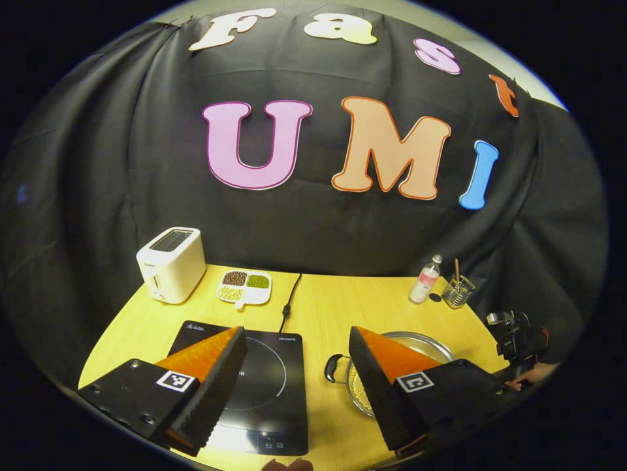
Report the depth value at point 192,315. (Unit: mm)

around 445 mm

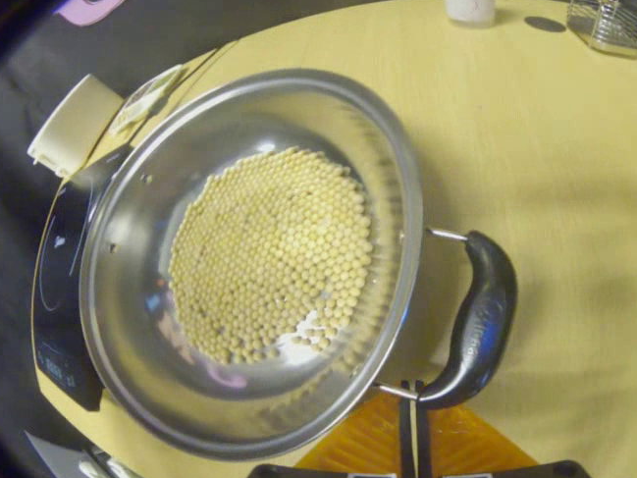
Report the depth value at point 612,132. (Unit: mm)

around 162 mm

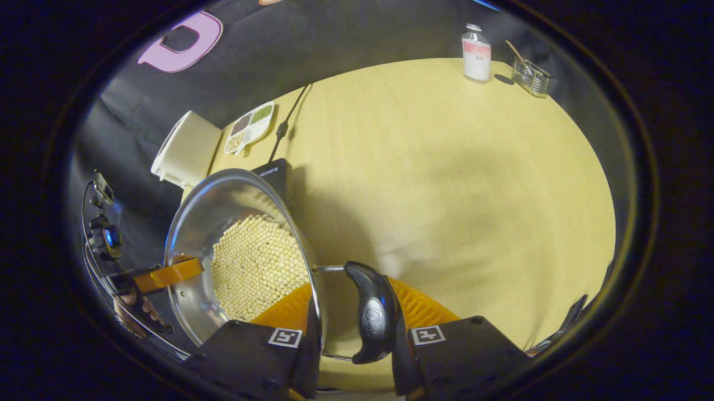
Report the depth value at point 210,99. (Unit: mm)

around 323 mm

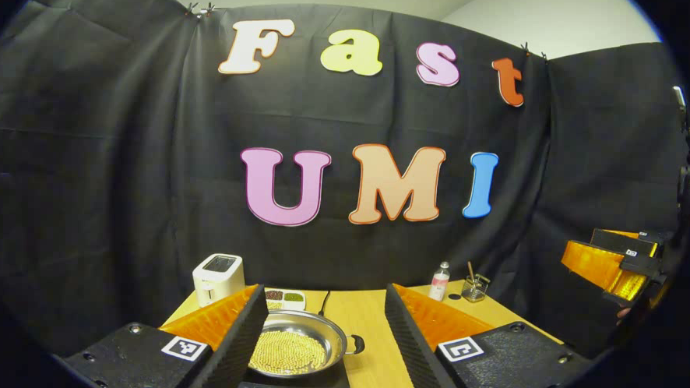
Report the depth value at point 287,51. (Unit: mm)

around 790 mm

